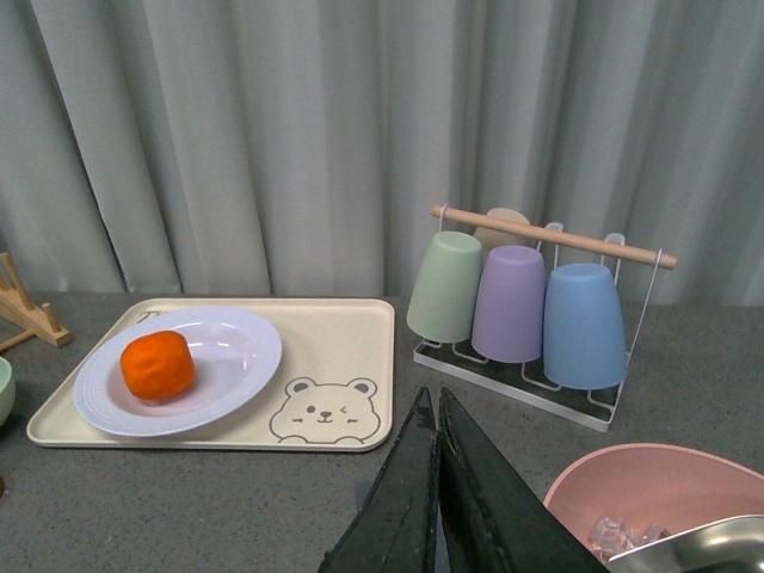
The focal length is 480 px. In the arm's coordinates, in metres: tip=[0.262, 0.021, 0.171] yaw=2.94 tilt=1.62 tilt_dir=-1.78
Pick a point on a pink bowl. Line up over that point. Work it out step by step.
Pink bowl: at (669, 503)
Spot straight below the gripper: below the image
Gap right in the image ≈ 0.196 m
Gap up in the image ≈ 0.159 m
Image right, in the arm's axes = (cos(yaw), sin(yaw)) = (cos(2.94), sin(2.94)) = (-0.980, 0.200)
Image up, in the arm's axes = (-sin(yaw), cos(yaw)) = (-0.200, -0.980)
Move = gap right · image right + gap up · image up = 0.196 · (-0.980, 0.200) + 0.159 · (-0.200, -0.980) = (-0.224, -0.117) m
New position = tip + move = (0.262, 0.021) + (-0.224, -0.117) = (0.038, -0.096) m
Distance to move = √((-0.224)² + (-0.117)²) = 0.253 m
Already lined up (within 0.02 m)? 0.253 ≥ 0.02, so no
